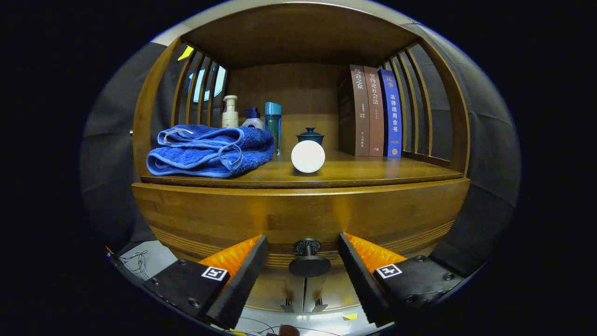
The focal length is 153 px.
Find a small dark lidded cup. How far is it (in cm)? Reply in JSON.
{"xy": [310, 136], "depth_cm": 35.6}
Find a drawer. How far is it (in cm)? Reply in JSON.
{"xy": [223, 219], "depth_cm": 12.2}
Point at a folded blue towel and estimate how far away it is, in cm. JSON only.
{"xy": [209, 152], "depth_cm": 15.0}
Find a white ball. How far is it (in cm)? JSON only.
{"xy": [308, 156], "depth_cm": 15.8}
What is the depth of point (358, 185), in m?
0.138
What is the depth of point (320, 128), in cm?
46.2
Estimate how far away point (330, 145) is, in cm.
48.1
